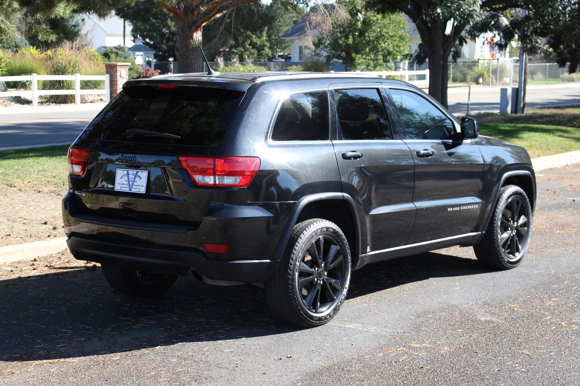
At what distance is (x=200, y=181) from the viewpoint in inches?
189

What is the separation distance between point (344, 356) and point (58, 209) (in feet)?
17.7

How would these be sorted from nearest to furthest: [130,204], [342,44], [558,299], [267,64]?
1. [130,204]
2. [558,299]
3. [342,44]
4. [267,64]

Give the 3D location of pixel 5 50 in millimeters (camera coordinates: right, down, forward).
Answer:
(-13985, -7012, 35875)

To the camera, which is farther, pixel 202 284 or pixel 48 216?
pixel 48 216

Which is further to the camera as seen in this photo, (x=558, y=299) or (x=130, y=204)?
(x=558, y=299)

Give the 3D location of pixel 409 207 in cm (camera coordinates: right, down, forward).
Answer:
(99, 12, 600)

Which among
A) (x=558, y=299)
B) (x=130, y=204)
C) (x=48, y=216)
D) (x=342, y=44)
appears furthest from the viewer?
(x=342, y=44)

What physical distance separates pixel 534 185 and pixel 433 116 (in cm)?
162

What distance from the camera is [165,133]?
16.5 ft

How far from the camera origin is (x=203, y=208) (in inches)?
189

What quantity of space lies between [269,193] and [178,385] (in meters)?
1.39

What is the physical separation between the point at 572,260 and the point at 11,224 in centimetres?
609

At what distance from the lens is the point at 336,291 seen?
18.2 feet

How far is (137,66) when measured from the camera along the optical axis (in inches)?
1730

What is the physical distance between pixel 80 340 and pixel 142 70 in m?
30.6

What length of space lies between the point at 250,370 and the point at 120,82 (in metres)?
26.6

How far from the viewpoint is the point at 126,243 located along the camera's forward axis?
5062 millimetres

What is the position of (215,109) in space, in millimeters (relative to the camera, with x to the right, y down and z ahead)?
(-518, -579, 5062)

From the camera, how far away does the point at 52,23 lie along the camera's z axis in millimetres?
11039

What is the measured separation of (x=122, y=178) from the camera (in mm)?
5098

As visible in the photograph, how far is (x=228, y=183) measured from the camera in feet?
15.7

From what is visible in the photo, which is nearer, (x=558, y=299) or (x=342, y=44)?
(x=558, y=299)
